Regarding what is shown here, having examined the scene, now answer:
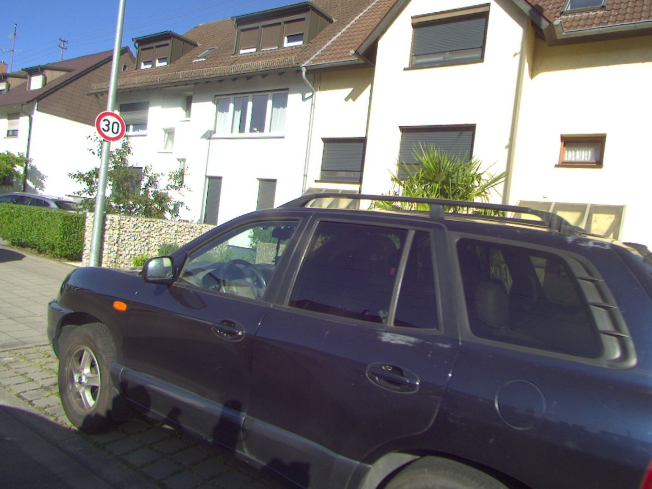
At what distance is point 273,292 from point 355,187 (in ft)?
33.8

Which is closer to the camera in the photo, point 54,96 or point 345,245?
point 345,245

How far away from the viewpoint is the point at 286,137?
1496 centimetres

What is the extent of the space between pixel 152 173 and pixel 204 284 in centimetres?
1408

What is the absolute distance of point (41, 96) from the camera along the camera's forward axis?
1018 inches

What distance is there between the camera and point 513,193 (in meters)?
10.2

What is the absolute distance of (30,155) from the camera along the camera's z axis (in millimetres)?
25869

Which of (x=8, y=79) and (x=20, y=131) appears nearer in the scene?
(x=20, y=131)

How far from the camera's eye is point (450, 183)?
21.9 ft

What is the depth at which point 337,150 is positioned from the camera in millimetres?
13941

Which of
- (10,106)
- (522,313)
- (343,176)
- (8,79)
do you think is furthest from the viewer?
(8,79)

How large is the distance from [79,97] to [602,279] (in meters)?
31.2

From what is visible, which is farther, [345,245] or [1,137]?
[1,137]

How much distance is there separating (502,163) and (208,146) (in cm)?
1130

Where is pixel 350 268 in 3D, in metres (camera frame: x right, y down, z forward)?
(0.12, 0.11, 2.15)

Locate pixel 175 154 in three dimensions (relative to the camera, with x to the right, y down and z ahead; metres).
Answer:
(-6.00, -3.51, 18.51)

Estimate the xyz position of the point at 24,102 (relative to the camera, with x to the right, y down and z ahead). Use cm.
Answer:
(-1618, -732, 2539)

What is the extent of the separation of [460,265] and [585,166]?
383 inches

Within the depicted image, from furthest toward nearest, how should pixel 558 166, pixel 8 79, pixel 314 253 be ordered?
pixel 8 79, pixel 558 166, pixel 314 253

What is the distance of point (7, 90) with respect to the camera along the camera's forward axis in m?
30.4

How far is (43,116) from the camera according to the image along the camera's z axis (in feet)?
85.6

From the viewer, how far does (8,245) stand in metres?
13.2

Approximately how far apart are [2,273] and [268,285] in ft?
27.0
